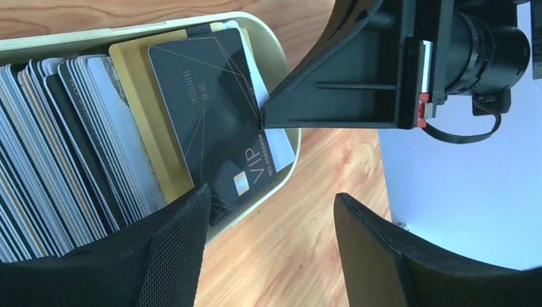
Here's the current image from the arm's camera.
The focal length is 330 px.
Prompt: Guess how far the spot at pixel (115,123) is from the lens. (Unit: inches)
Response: 4.9 inches

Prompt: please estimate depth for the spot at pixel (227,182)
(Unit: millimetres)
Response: 164 millimetres

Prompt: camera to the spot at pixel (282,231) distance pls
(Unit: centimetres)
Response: 27.5 centimetres

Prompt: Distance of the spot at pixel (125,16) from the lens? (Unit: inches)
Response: 6.6 inches

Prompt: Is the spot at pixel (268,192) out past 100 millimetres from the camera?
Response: yes

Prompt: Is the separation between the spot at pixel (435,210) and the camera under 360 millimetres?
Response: no

